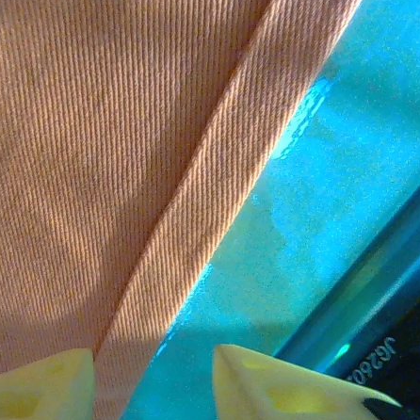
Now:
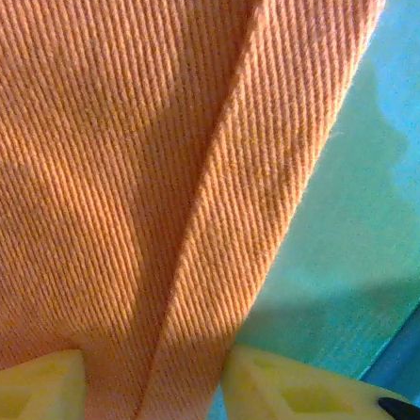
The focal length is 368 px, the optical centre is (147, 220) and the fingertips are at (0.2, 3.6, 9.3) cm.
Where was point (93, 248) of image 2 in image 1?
[73, 269]
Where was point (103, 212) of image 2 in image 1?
[83, 249]
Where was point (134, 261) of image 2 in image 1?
[98, 281]
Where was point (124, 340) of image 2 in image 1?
[83, 329]
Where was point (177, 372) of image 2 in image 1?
[115, 359]
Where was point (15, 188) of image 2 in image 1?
[29, 226]
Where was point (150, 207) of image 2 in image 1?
[114, 251]
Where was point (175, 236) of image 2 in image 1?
[128, 271]
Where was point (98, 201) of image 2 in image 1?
[81, 242]
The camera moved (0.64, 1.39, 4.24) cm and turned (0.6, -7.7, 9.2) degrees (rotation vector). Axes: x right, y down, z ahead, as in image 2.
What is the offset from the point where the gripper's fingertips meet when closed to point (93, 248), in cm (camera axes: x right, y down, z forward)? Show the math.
Match in image 1: (73, 269)
Lens distortion: small
Without the rotation = (73, 269) rotated by (-0.6, 7.7, -9.2) degrees = (132, 279)
Parallax in x = 132 − 93 = 39 px
Pixels from centre = 132 − 147 = -15 px
Depth = (focal length × move right − pixels from centre × move ahead) / parallax = (368 × 0.64 − (-15) × 4.24) / 39 = (235.52 − (-63.6)) / 39 = 299.12 / 39 = 7.7 cm
Right of the camera = (x − centre x) × depth / focal length = (93 − 147) × 7.7 / 368 = -1.1 cm
Down from the camera = (y − centre y) × depth / focal length = (248 − 220) × 7.7 / 368 = 0.6 cm
Offset = (right, down, depth) − fingertips = (-1.1, 0.6, 7.7) − (0.2, 3.6, 9.3) = (-1.3, -3.0, -1.6) cm
Would the fingertips close on that exact spot? no
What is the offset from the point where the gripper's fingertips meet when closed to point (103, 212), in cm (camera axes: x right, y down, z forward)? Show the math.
Match in image 1: (83, 249)
Lens distortion: small
Without the rotation = (83, 249) rotated by (-0.6, 7.7, -9.2) degrees = (139, 258)
Parallax in y = 258 − 212 = 46 px
Pixels from centre = 258 − 220 = 38 px
Depth = (focal length × move down − pixels from centre × move ahead) / parallax = (368 × 1.39 − 38 × 4.24) / 46 = (511.52 − 161.12) / 46 = 350.4 / 46 = 7.6 cm
Right of the camera = (x − centre x) × depth / focal length = (103 − 147) × 7.6 / 368 = -0.9 cm
Down from the camera = (y − centre y) × depth / focal length = (212 − 220) × 7.6 / 368 = -0.2 cm
Offset = (right, down, depth) − fingertips = (-0.9, -0.2, 7.6) − (0.2, 3.6, 9.3) = (-1.1, -3.8, -1.7) cm
Would the fingertips close on that exact spot? no
